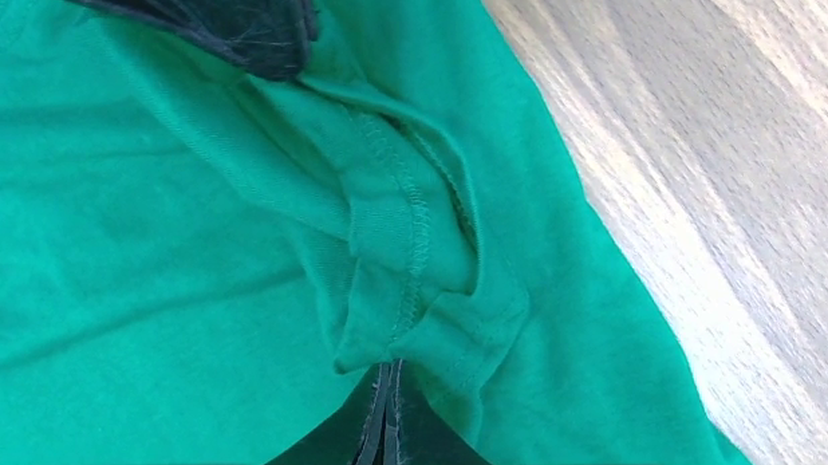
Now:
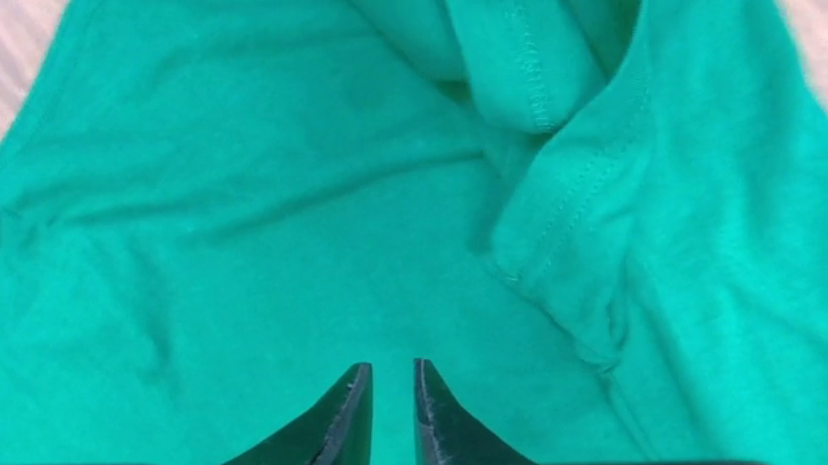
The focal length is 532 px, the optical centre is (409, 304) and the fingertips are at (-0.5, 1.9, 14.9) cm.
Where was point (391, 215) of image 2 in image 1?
[169, 352]
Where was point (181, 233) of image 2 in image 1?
out of view
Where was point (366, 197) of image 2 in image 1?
[140, 333]
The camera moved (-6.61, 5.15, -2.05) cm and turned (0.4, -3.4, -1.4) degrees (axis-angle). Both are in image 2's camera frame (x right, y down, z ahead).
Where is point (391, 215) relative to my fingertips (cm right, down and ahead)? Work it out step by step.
In image 1: (169, 352)
Lens distortion: small
Corrected for the turn = (169, 352) rotated by (-0.4, 3.4, 1.4) degrees = (205, 349)
Parallax in x = 205 − 391 = -186 px
Pixels from centre = 205 − 409 = -204 px
Depth = (focal length × move right − pixels from centre × move ahead) / parallax = (532 × (-6.61) − (-204) × (-2.05)) / (-186) = (-3516.52 − 418.2) / (-186) = -3934.72 / (-186) = 21.2 cm
Right of the camera = (x − centre x) × depth / focal length = (391 − 409) × 21.2 / 532 = -0.7 cm
Down from the camera = (y − centre y) × depth / focal length = (215 − 304) × 21.2 / 532 = -3.5 cm
From the fingertips = (right, down, depth) − fingertips = (-0.7, -3.5, 21.2) − (-0.5, 1.9, 14.9) = (-0.2, -5.4, 6.3) cm
Between the fingers? no
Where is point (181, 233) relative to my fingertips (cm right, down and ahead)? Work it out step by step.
In image 1: out of view, so can't triangulate
Depth by eye ≈ 22.4 cm
Right of the camera = (x − centre x) × depth / focal length = (181 − 409) × 22.4 / 532 = -9.6 cm
Down from the camera = (y − centre y) × depth / focal length = (233 − 304) × 22.4 / 532 = -3.0 cm
From the fingertips = (right, down, depth) − fingertips = (-9.6, -3.0, 22.4) − (-0.5, 1.9, 14.9) = (-9.1, -4.9, 7.5) cm
Between the fingers? no
